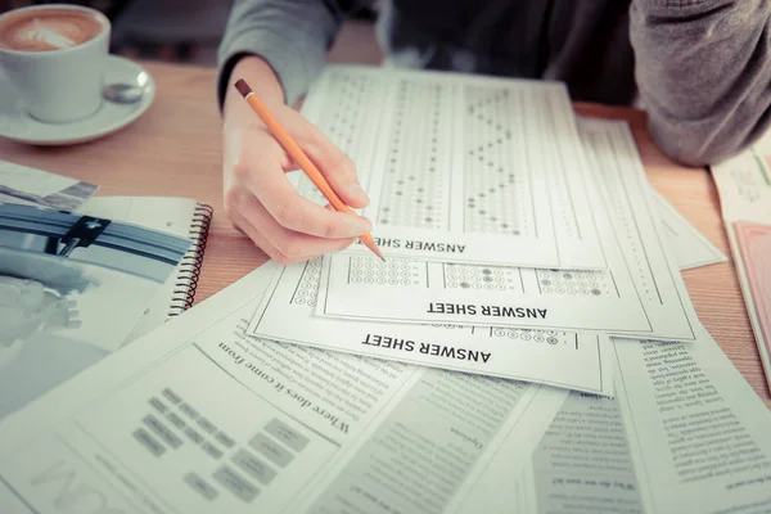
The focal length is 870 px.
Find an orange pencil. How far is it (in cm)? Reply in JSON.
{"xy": [301, 158], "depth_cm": 55.6}
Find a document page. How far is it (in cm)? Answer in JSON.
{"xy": [530, 289], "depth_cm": 54.8}
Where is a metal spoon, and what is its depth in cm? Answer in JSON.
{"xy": [126, 90], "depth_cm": 68.7}
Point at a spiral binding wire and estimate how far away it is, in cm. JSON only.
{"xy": [192, 262], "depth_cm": 55.6}
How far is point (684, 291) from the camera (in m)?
0.557
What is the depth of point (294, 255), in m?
0.542
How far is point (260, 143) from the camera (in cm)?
56.4
